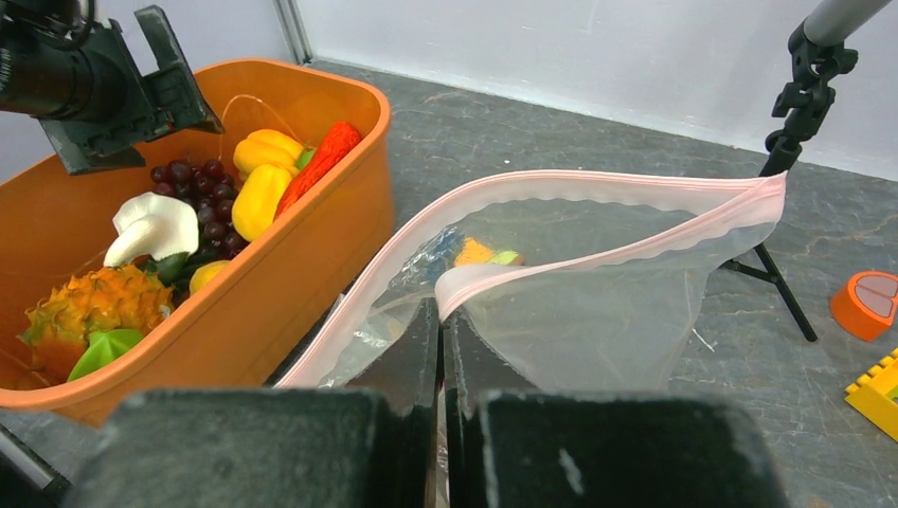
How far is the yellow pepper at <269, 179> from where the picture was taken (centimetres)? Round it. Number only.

47

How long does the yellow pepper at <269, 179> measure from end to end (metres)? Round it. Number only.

0.08

